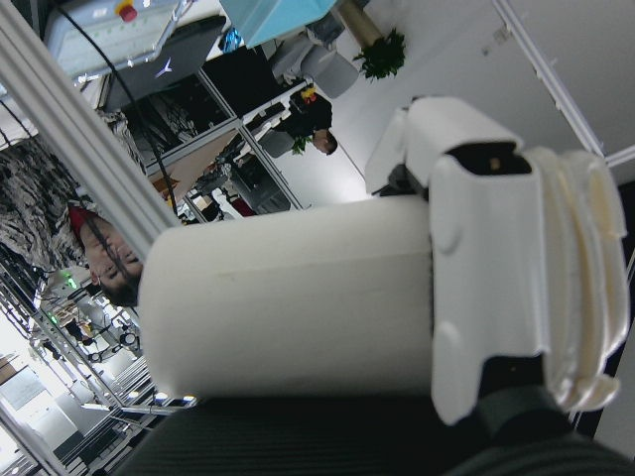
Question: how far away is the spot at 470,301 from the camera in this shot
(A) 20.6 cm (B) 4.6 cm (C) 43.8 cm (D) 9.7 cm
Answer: D

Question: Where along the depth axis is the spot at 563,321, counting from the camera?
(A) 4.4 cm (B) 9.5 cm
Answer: B

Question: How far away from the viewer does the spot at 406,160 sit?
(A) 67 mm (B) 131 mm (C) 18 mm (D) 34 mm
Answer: B

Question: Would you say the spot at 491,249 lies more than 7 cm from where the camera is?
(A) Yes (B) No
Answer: A

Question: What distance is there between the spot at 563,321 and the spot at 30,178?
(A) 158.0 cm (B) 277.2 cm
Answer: A

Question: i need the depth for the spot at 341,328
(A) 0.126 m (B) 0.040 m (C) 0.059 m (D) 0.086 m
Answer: A

